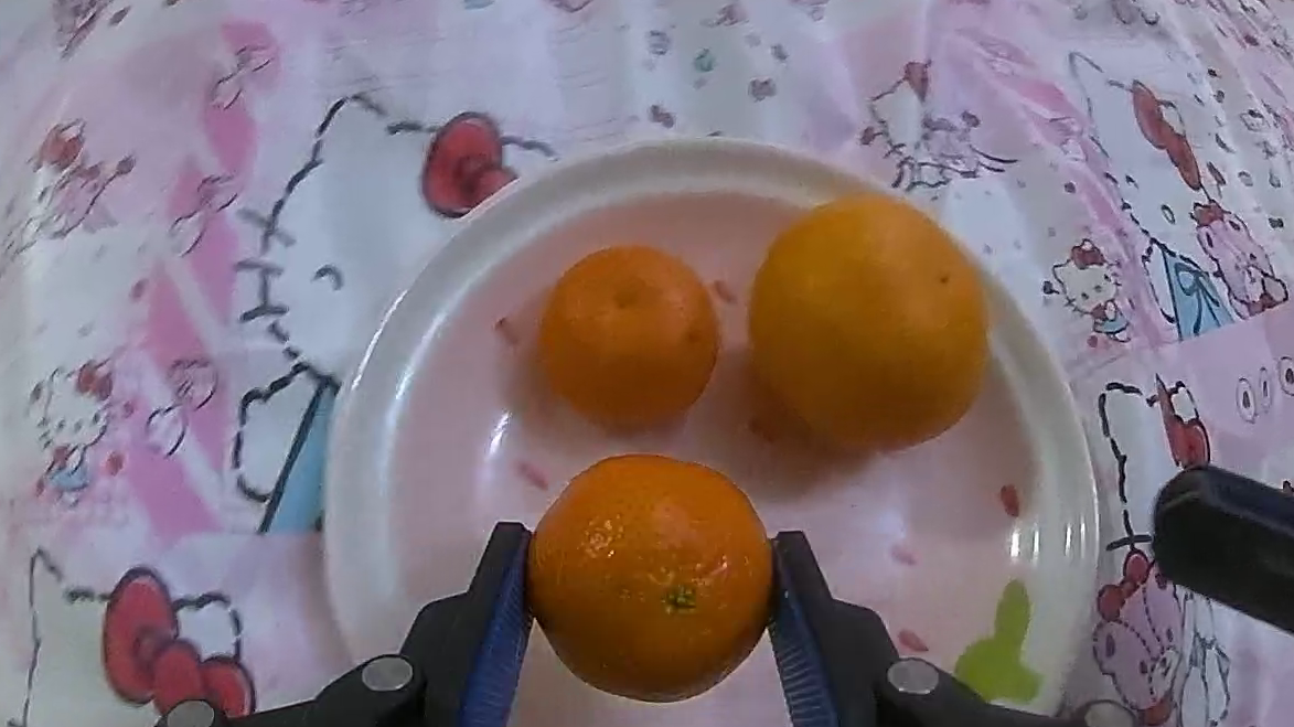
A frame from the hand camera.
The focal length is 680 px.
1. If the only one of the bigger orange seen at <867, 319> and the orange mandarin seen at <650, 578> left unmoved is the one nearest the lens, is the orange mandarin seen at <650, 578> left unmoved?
Yes.
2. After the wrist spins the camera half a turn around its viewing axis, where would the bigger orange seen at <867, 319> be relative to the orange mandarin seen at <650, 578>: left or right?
Left.
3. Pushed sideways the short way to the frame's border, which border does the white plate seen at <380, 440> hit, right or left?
Left.
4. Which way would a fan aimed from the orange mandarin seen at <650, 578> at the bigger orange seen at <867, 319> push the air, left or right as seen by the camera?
Right.
